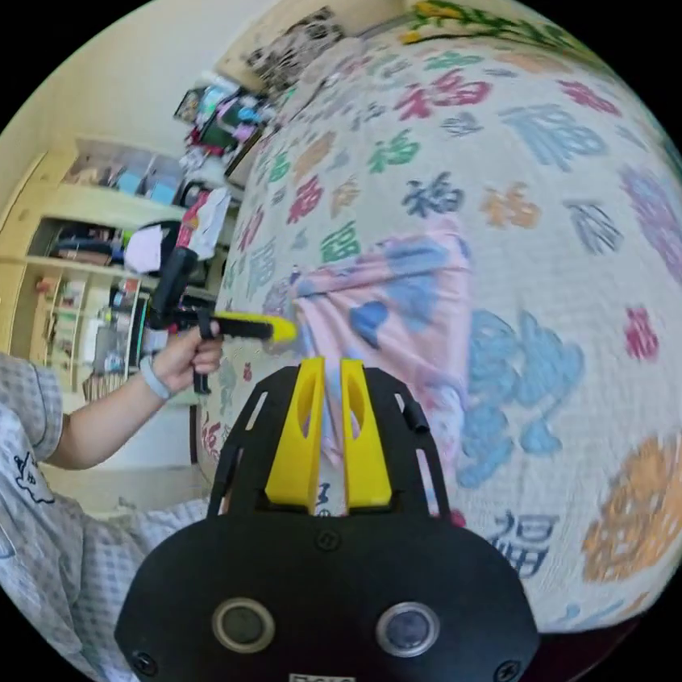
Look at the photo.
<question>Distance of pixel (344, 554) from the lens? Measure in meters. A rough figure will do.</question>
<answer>0.04</answer>
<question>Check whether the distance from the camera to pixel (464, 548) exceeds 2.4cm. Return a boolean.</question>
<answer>True</answer>
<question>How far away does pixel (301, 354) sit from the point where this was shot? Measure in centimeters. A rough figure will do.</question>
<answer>36</answer>
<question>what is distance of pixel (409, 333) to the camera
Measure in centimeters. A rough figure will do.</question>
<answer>24</answer>
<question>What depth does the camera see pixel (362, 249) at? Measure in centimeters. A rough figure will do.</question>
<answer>31</answer>
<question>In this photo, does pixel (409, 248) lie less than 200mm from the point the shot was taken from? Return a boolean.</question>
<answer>False</answer>
